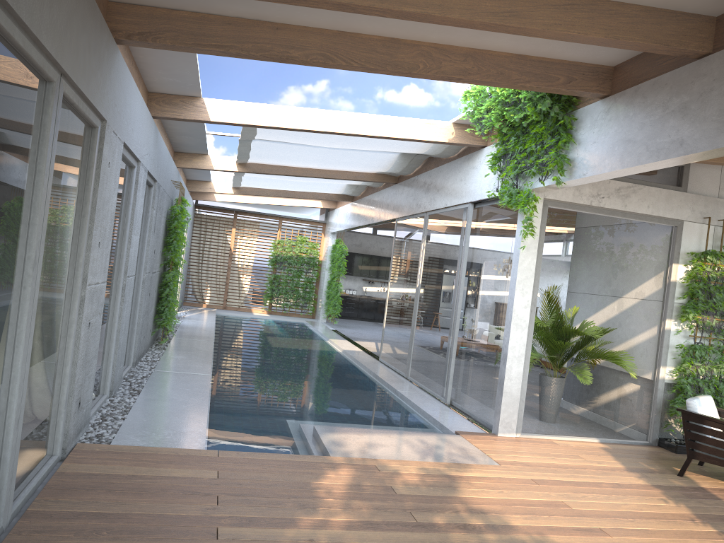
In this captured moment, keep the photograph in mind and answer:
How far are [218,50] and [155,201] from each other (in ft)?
13.2

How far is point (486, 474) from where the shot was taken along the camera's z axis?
211 inches

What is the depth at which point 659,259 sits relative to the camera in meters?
7.31

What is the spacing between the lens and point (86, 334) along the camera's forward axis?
15.8 feet

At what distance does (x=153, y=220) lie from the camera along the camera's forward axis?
8.43 m

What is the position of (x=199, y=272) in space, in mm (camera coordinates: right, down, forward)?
(-4983, 33, 19257)

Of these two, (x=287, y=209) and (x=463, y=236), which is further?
(x=287, y=209)

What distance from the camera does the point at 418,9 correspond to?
3929 mm

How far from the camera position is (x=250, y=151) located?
10.3 meters

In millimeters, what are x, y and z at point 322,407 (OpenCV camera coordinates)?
(-477, 1653, 7617)

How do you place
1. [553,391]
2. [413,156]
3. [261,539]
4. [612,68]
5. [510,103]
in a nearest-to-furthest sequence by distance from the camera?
[261,539] < [612,68] < [510,103] < [553,391] < [413,156]

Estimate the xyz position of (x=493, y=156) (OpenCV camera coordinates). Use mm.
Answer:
(1555, -1355, 7394)

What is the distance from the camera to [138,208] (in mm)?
6848

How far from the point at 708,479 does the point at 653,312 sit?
197 cm

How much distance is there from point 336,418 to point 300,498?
2815mm

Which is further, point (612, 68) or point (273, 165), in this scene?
point (273, 165)

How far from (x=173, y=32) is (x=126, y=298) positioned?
307 cm

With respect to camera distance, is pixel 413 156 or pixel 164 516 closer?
pixel 164 516

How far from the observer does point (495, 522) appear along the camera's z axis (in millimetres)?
4299

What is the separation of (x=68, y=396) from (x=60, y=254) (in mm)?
1176

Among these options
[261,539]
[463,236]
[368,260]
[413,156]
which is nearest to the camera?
[261,539]

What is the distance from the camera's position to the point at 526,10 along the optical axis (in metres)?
4.09

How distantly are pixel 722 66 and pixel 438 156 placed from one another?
5513mm
